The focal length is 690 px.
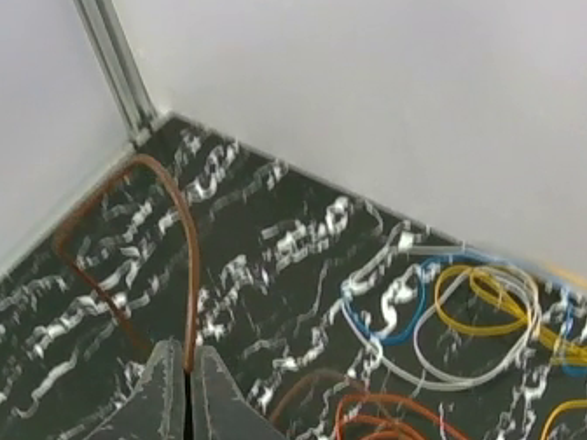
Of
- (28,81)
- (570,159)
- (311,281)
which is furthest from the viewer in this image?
(28,81)

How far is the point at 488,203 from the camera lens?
63.2cm

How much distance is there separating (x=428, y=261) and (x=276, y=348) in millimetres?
171

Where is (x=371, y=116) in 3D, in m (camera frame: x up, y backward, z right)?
(0.092, -0.639, 0.067)

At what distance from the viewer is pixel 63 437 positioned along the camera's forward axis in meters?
0.605

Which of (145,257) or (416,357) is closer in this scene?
(416,357)

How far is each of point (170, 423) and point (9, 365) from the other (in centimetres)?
63.2

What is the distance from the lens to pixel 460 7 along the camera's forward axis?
1.645ft

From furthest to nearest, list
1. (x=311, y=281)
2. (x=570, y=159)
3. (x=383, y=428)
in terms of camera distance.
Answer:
(x=311, y=281), (x=383, y=428), (x=570, y=159)

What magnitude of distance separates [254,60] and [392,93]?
6.08 inches

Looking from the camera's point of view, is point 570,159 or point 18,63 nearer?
point 570,159

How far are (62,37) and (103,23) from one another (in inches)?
2.03

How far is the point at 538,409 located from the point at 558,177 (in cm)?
18.9

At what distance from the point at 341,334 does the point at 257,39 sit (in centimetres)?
28.7

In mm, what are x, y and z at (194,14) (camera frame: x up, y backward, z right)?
(204, -688, -100)

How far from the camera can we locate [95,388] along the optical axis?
2.080 feet

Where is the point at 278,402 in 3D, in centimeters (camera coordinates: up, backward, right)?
(-16.4, -60.8, -1.4)

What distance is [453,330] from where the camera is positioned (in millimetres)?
636

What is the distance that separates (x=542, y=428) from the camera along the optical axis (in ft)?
1.880

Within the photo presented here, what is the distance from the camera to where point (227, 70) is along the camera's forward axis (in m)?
0.724

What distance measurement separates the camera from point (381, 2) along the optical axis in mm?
537

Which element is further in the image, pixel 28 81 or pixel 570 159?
pixel 28 81

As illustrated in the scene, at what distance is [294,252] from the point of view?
71.0 cm
